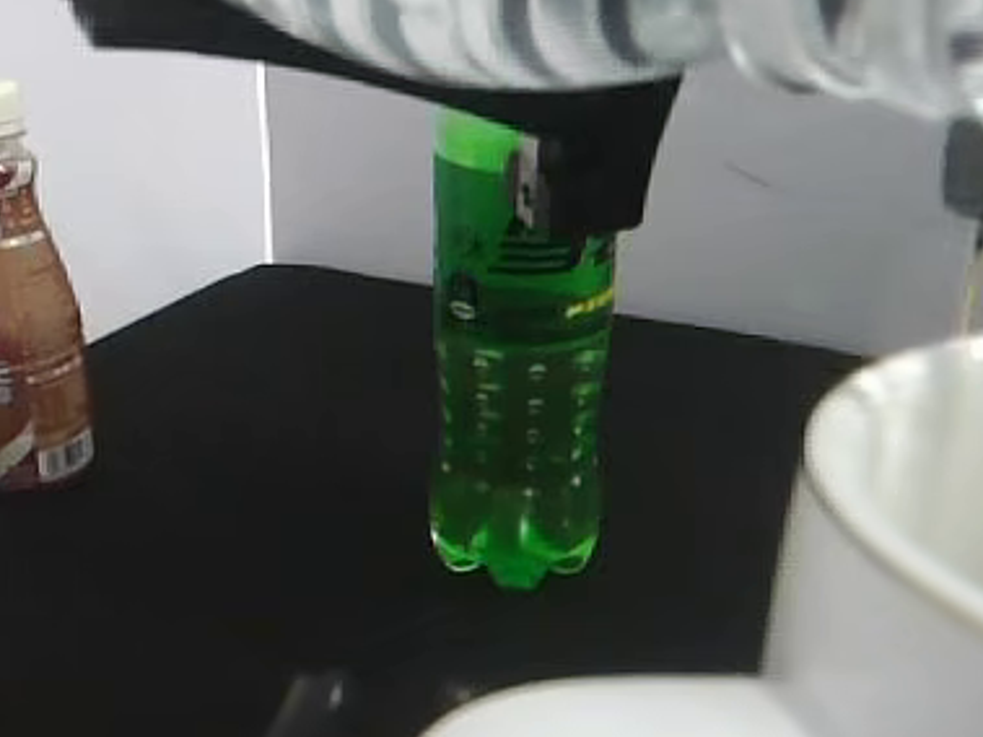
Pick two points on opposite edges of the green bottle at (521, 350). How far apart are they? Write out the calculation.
Actual size ≈ 6.1 cm
Endpoints: (436, 349), (607, 352)
Size in pixels = √((607 − 436)² + (352 − 349)²) = 171 px
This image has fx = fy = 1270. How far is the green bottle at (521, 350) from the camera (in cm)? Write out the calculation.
Depth = focal length × actual size ÷ size in pixels = 1270 × 6.1 ÷ 171 = 45.3 cm
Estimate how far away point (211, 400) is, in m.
0.624
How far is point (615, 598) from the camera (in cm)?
46.8
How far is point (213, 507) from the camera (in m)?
0.529
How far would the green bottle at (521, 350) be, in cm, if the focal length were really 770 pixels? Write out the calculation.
Depth = focal length × actual size ÷ size in pixels = 770 × 6.1 ÷ 171 = 27.5 cm
